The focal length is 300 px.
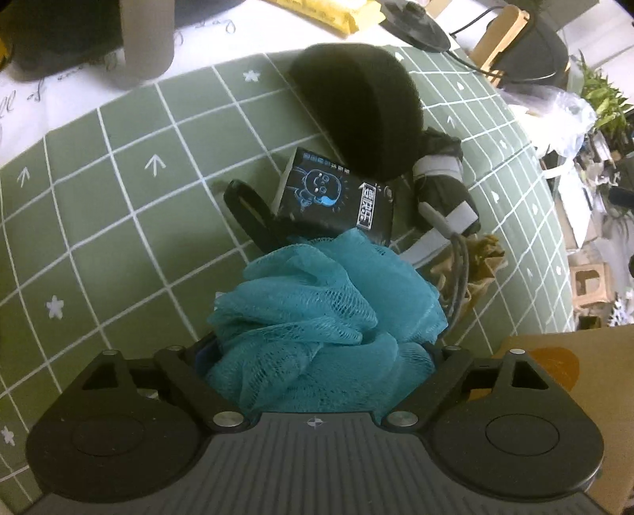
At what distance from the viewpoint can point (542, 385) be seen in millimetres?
64

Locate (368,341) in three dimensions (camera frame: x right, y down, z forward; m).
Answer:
(0.020, 0.029, 0.105)

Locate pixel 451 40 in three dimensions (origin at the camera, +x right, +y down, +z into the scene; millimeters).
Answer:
(234, -381, 352)

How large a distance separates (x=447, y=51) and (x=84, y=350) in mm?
525

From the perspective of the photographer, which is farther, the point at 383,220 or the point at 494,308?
the point at 494,308

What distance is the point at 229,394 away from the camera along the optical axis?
0.090 metres

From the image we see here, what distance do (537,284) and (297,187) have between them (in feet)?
1.026

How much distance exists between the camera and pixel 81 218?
0.442ft

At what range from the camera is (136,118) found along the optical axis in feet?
0.517

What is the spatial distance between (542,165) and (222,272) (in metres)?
0.910

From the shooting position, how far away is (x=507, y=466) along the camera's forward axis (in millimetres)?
38

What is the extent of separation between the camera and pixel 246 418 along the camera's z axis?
0.061 meters

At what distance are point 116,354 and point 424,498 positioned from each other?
9.9cm

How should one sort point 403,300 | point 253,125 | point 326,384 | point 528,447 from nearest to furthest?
point 528,447, point 326,384, point 403,300, point 253,125

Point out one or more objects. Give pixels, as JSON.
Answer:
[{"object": "grey cable", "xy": [456, 254]}, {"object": "teal mesh bath pouf", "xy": [325, 301]}, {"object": "cardboard box", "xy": [575, 380]}]

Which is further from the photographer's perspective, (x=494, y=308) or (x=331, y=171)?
(x=494, y=308)

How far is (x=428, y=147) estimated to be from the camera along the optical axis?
20.6 cm

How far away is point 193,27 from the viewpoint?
0.612 ft
